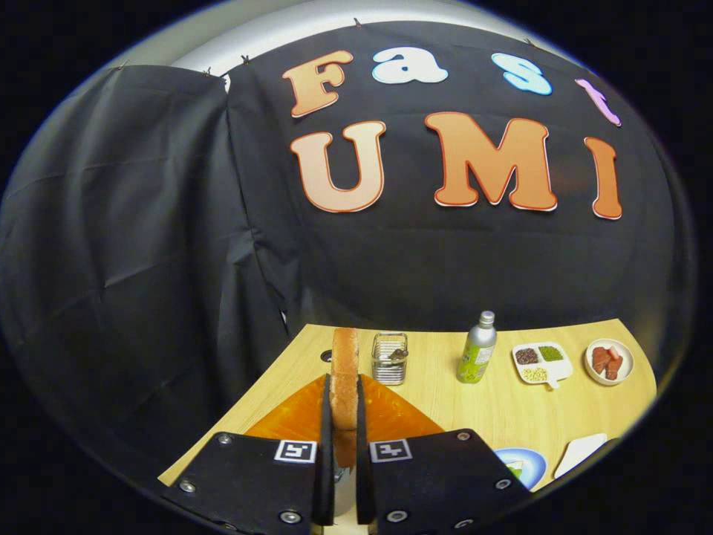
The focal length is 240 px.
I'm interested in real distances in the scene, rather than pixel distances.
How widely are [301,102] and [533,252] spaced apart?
0.918 m

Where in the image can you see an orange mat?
[397,416]

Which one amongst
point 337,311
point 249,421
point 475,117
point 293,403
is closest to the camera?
point 293,403

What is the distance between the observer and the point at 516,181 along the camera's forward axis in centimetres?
50.9

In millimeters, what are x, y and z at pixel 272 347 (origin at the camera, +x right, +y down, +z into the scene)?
(-361, 396, 960)

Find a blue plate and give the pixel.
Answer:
(522, 465)

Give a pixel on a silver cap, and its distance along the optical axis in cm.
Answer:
(486, 318), 39.4 cm

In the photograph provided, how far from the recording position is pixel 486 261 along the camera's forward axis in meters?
0.631

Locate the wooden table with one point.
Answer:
(494, 408)

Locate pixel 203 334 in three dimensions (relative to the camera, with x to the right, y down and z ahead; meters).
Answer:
(-0.502, 0.249, 0.657)

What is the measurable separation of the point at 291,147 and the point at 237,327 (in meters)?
0.772

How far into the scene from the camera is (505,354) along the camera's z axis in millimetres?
508

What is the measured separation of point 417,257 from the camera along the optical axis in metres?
0.715

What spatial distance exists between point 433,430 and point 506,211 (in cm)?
66.2

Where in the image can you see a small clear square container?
[390, 358]

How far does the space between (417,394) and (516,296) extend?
17.92 inches

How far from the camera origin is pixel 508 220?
0.565 m

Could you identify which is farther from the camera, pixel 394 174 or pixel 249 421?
pixel 394 174

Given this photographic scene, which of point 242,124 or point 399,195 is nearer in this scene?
point 399,195

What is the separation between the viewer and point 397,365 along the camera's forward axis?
45.7 cm

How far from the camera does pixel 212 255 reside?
723 millimetres

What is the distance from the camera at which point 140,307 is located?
1.483 feet
